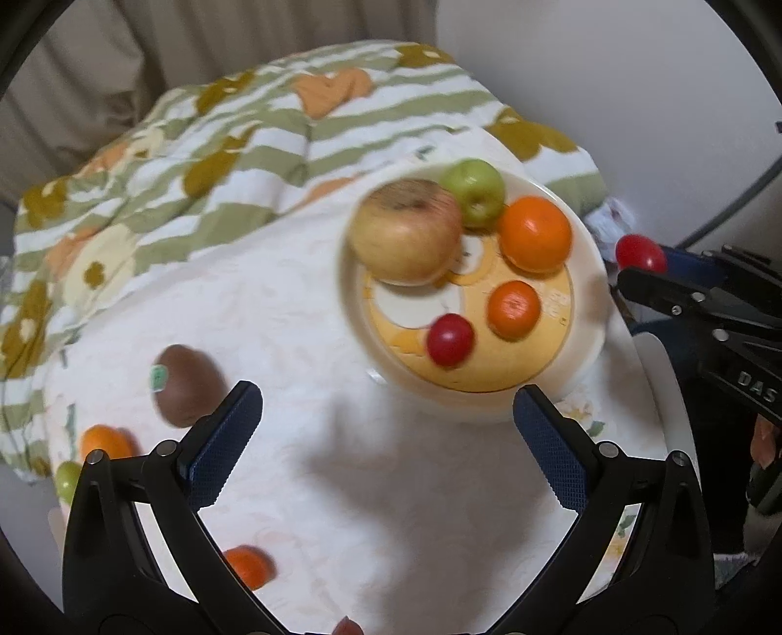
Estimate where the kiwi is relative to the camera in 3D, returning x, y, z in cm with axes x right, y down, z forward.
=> (-13.5, 5.8, 15.9)
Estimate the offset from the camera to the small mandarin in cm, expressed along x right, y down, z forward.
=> (7.6, 0.7, 17.5)
